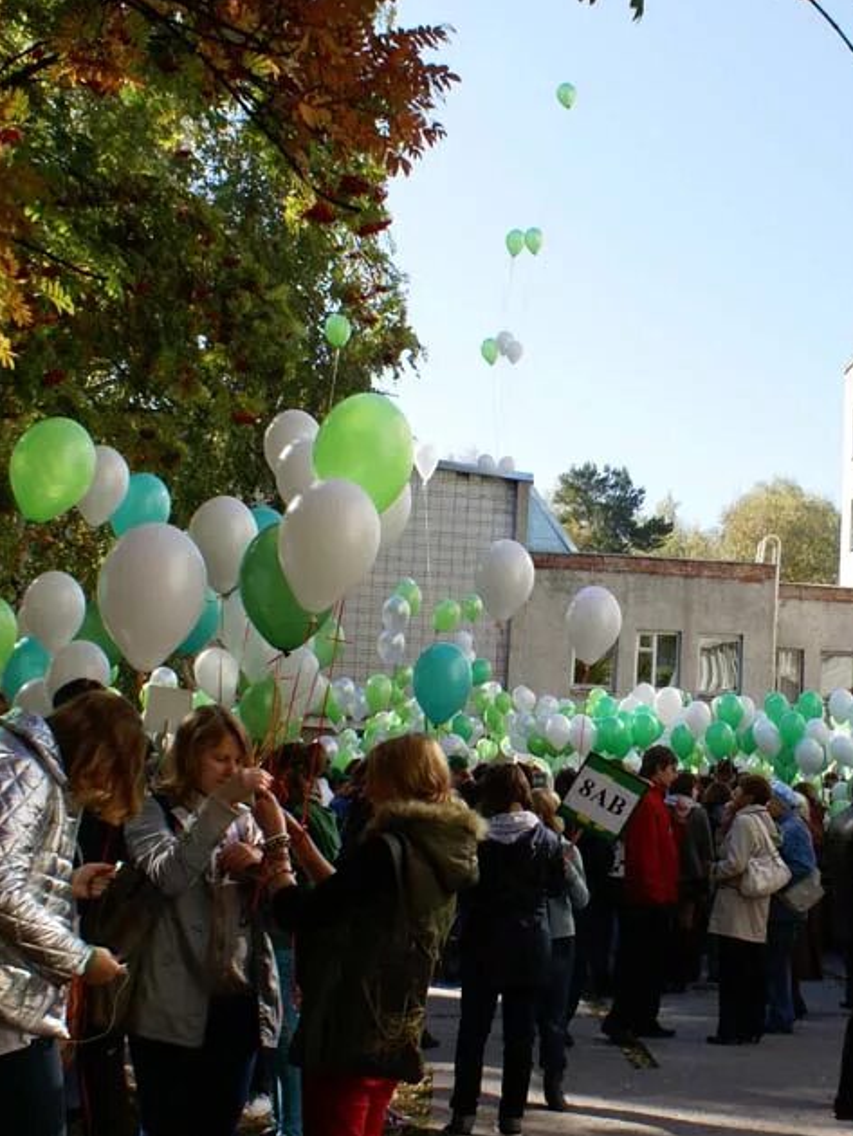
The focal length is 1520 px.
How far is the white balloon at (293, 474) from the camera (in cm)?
879.7
